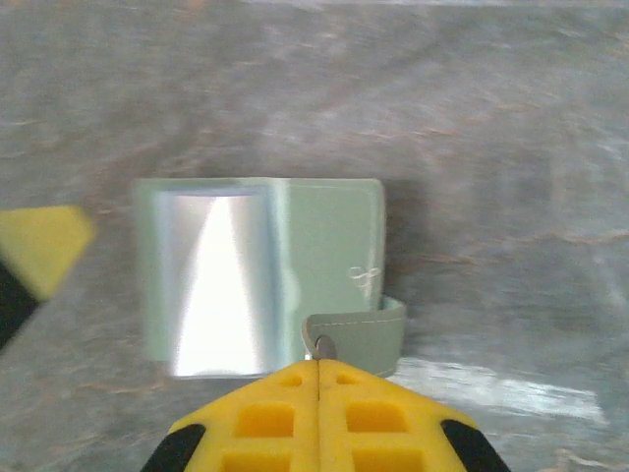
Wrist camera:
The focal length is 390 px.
Question: Could you estimate how far point (537, 225) is from the camera?
Answer: 5.9 inches

Question: If I'm looking through this camera, how far away is point (207, 87)?
Answer: 8.2 inches

Question: what is distance of point (185, 402) to the camera
Answer: 9.7 inches

